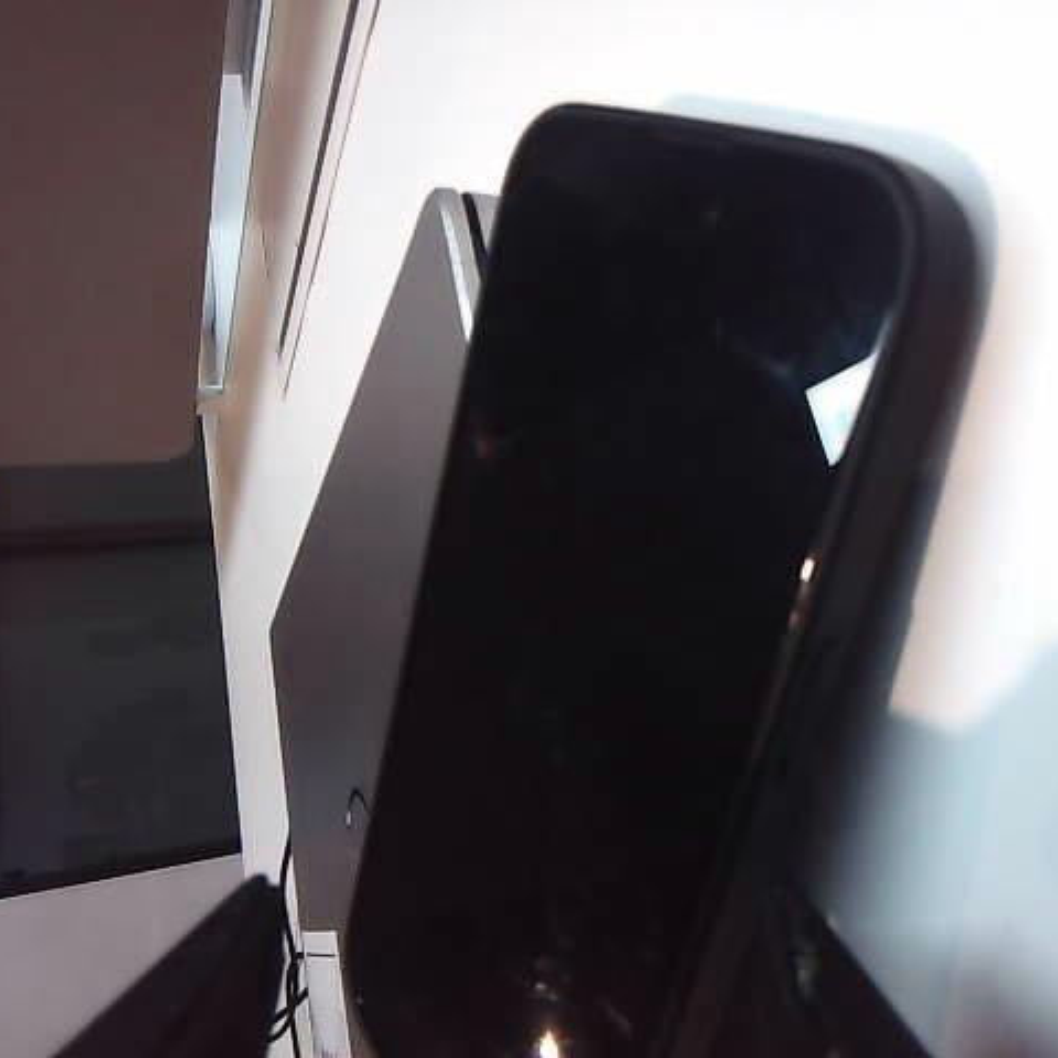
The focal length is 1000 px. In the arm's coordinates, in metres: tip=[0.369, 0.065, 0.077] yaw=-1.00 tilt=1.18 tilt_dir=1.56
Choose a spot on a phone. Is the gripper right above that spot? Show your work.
Phone: at (633, 574)
Where the gripper would land: (754, 877)
Gap right in the picture ≈ -0.022 m
Gap up in the picture ≈ 0.031 m
Picture right, in the arm's axes = (cos(yaw), sin(yaw)) = (cos(-1.00), sin(-1.00)) = (0.540, -0.841)
Picture up, in the arm's axes = (-sin(yaw), cos(yaw)) = (0.841, 0.540)
Move = gap right × picture right + gap up × picture up = -0.022 × (0.540, -0.841) + 0.031 × (0.841, 0.540) = (0.014, 0.035) m
Goal = tip + move = (0.369, 0.065) + (0.014, 0.035) = (0.383, 0.100) m
Length of the move = √(0.014² + 0.035²) = 0.038 m
Lined up (within 0.02 m)? 0.038 ≥ 0.02, so no
